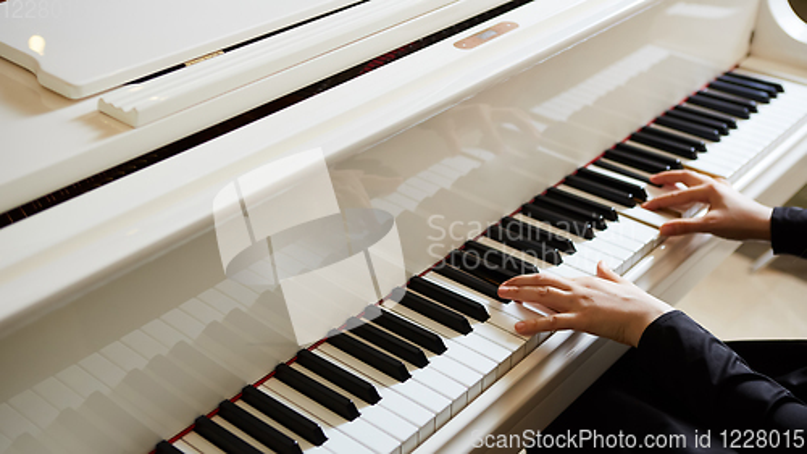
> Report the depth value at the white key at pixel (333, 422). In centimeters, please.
74.1 cm
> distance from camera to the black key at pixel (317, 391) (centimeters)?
75.7 cm
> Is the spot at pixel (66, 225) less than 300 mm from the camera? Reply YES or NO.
NO
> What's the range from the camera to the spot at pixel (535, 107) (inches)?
35.8 in
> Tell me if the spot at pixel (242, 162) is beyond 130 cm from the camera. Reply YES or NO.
NO
